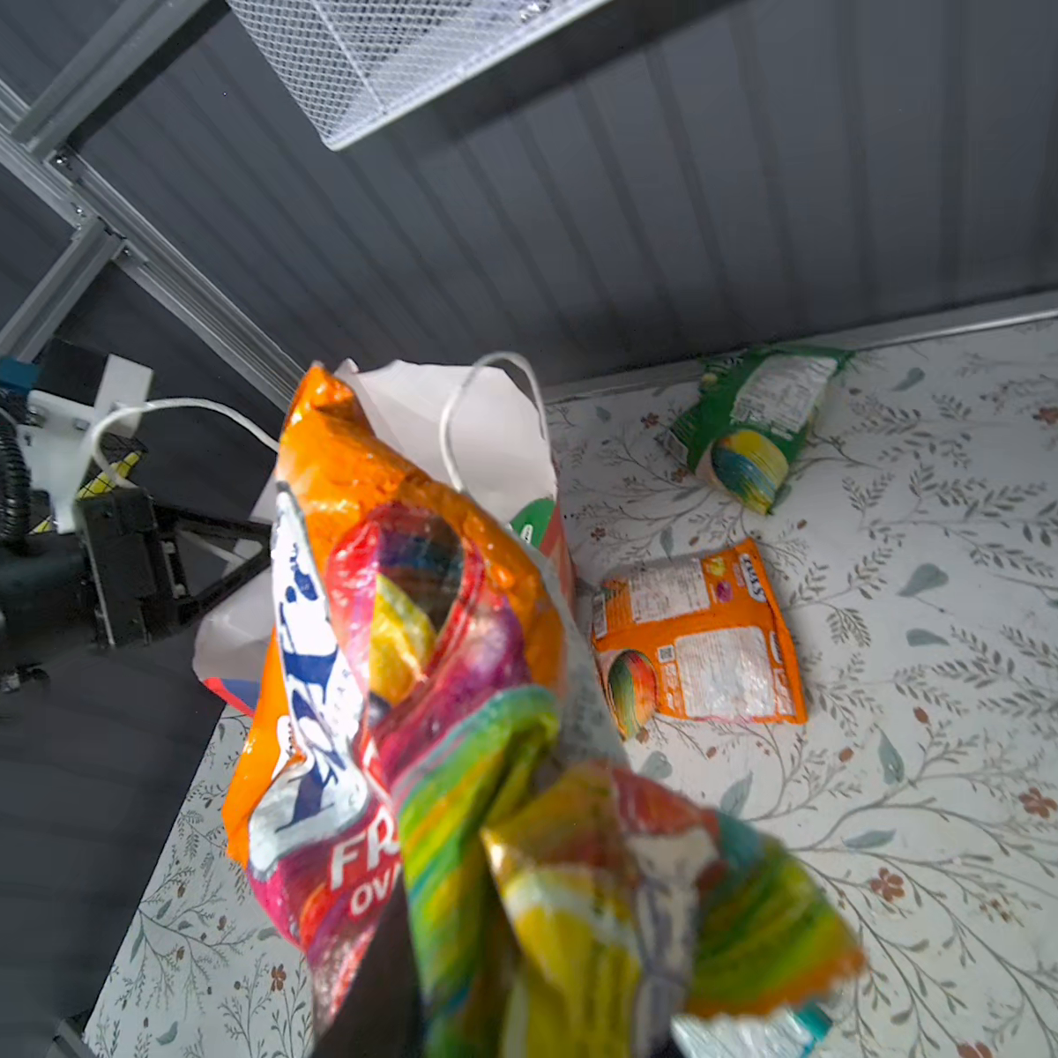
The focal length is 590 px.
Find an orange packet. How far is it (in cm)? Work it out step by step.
Location: (693, 644)
Edge pixels: (673, 558), (710, 718)
Span in the image = √((710 - 673)² + (718 - 558)²) = 164 px
True span ≈ 12.3 cm
Depth = focal length · true span / span in the image = 590 · 12.3 / 164 = 44.2 cm
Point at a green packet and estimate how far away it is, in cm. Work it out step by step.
Location: (740, 438)
Edge pixels: (702, 378), (807, 434)
Span in the image = √((807 - 702)² + (434 - 378)²) = 119 px
True span ≈ 10.3 cm
Depth = focal length · true span / span in the image = 590 · 10.3 / 119 = 51.1 cm
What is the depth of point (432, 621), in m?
0.082
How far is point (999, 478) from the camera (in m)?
0.417
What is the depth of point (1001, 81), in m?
0.369
